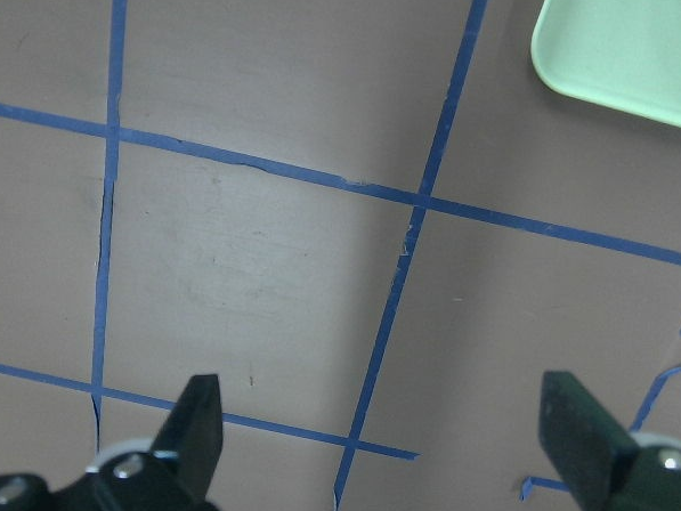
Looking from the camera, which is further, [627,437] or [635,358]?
[635,358]

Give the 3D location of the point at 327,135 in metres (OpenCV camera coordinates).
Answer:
(-0.009, -0.089, 0.393)

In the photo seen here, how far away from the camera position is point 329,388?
1.543 feet

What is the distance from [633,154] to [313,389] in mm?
317

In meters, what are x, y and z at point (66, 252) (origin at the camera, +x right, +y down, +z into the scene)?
(-0.225, -0.002, 0.438)

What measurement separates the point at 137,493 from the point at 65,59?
0.382 meters

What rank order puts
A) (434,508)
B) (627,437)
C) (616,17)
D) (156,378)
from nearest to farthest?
(627,437) < (616,17) < (156,378) < (434,508)

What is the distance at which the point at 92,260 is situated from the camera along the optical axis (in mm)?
439

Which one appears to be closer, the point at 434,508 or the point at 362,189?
the point at 362,189

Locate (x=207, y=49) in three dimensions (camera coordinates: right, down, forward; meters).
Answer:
(-0.094, -0.146, 0.377)

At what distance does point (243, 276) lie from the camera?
436mm

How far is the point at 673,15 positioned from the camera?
35.1cm

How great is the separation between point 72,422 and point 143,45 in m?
0.349

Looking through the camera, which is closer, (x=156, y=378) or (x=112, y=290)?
(x=112, y=290)

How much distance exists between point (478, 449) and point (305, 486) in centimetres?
16.8

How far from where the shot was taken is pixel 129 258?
0.436 metres

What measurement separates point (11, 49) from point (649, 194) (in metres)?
0.479

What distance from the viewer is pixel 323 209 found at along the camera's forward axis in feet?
1.356

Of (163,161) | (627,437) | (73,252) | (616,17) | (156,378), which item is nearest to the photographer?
(627,437)

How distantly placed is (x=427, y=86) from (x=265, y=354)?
255mm

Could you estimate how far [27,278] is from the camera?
44.9cm

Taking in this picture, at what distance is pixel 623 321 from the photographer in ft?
1.422

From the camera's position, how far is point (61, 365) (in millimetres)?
479
